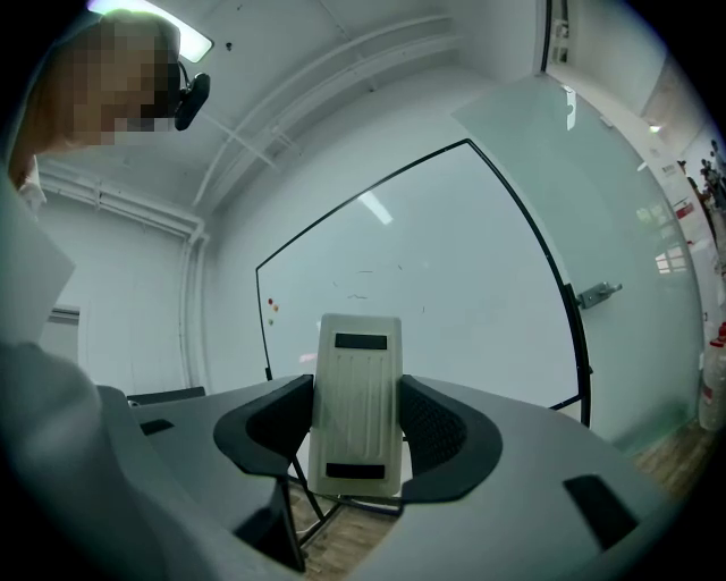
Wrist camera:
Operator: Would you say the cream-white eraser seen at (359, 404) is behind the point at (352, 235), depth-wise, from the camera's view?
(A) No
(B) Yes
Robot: A
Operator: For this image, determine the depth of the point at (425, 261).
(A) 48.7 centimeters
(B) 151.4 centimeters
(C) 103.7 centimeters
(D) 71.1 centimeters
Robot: A
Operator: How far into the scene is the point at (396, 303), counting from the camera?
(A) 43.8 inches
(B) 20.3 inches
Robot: B
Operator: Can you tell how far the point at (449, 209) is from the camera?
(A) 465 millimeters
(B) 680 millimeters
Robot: A
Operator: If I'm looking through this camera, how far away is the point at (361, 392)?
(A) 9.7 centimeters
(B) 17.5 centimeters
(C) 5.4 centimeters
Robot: A
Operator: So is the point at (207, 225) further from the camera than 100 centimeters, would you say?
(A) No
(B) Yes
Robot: B
